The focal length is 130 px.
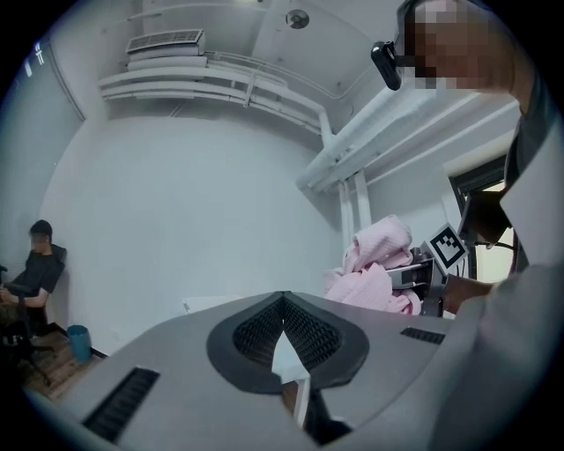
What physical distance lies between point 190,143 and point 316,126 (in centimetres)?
136.6

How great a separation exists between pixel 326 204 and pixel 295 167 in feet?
1.779

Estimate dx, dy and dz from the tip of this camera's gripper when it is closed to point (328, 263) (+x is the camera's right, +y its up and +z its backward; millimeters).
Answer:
(467, -339, -1186)

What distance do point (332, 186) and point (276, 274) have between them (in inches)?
42.49

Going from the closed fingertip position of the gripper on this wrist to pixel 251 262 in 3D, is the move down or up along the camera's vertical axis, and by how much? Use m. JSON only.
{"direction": "down", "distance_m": 0.244}

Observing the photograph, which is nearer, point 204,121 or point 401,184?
point 401,184

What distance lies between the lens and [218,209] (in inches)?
39.92

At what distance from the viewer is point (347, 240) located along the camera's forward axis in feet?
3.471

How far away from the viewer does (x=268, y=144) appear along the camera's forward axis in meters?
1.345

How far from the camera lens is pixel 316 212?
137.8 centimetres

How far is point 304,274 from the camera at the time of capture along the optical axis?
1.172 metres

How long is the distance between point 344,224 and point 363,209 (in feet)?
0.745

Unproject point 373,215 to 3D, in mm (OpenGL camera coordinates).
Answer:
(839, 95, -1082)

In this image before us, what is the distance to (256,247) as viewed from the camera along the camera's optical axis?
3.506 feet

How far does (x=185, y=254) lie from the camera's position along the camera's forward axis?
85.3cm

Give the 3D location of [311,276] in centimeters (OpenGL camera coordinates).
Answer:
(27.9, -47.8, -119.5)

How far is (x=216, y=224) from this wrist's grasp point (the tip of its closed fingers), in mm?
1022

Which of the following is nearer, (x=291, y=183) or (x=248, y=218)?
(x=248, y=218)

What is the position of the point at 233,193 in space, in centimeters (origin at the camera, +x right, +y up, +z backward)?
(-41.2, 27.9, -109.1)

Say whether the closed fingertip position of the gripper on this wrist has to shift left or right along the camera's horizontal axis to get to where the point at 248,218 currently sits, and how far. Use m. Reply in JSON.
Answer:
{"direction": "left", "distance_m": 0.284}

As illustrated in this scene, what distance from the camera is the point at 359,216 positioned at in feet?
3.246

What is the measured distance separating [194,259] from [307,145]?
1784 millimetres

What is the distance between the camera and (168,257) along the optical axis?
2.622 feet

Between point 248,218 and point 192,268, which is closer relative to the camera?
point 192,268

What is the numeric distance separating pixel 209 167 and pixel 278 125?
1064 millimetres
